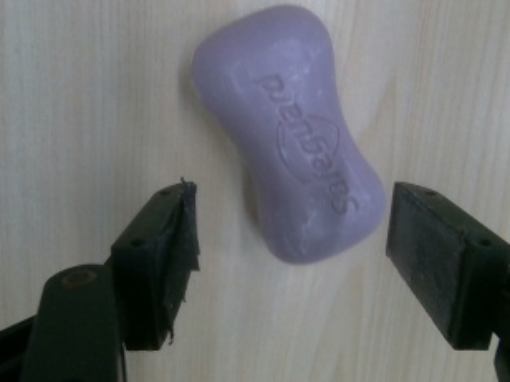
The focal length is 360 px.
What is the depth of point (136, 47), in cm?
13.8
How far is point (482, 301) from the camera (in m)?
0.071
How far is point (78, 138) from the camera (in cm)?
14.0
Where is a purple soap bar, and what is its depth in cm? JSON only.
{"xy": [262, 70], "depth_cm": 12.2}
